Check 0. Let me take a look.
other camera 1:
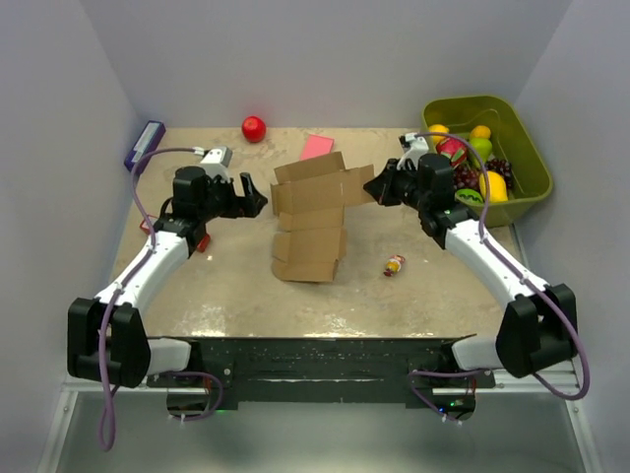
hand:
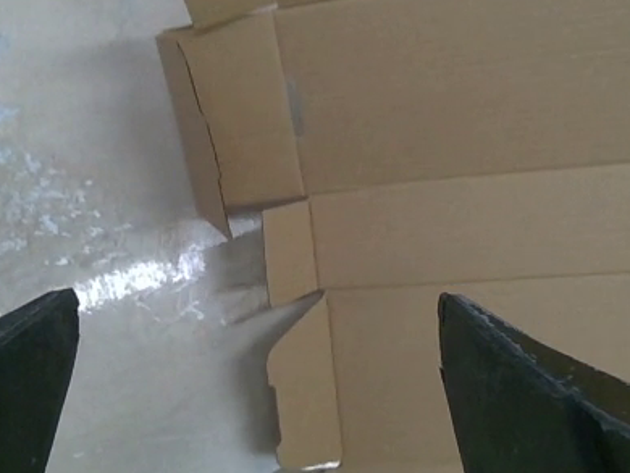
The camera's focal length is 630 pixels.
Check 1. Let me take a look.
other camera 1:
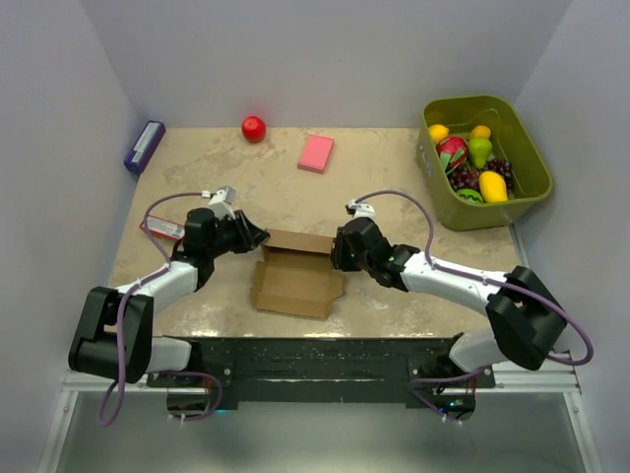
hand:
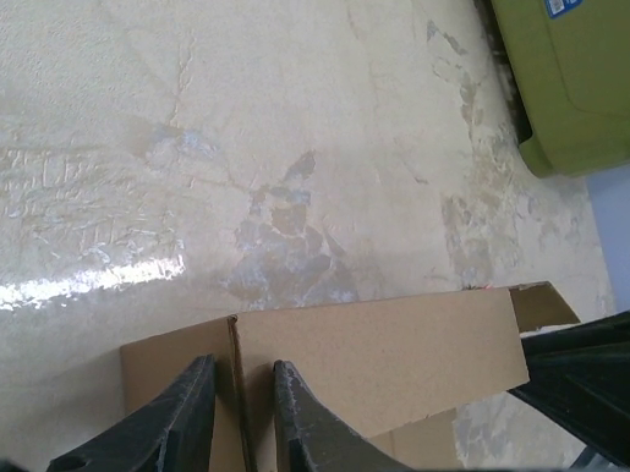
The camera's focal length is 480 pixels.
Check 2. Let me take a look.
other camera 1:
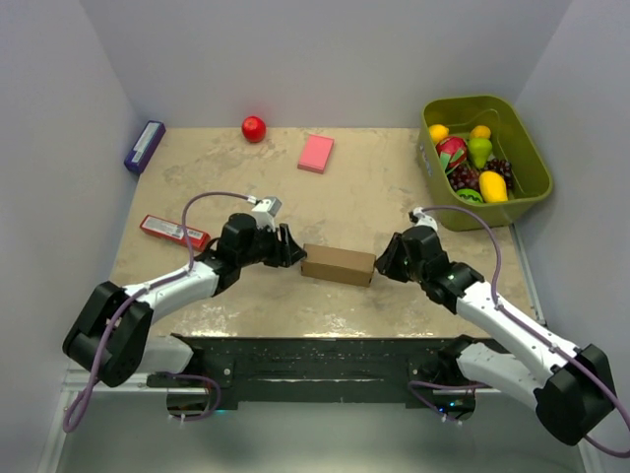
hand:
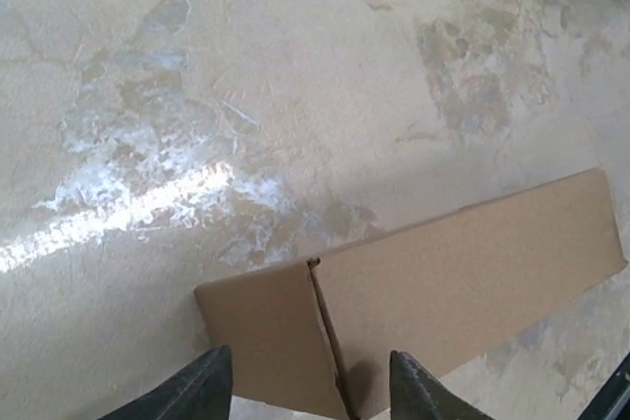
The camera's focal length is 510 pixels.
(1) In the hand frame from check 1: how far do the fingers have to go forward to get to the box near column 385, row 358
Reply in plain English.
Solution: The fingertips would draw level with the box near column 385, row 358 after a forward move of 0.8 inches.
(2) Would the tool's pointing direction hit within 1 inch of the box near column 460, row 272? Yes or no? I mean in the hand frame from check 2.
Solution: No.
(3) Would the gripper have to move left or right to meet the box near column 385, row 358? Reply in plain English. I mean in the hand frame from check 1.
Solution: To line up with the box near column 385, row 358, the gripper must shift right.
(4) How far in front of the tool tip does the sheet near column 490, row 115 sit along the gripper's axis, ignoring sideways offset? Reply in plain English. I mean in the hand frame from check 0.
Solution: Along the tool axis, the sheet near column 490, row 115 sits beyond the tool tip by 5.0 inches.
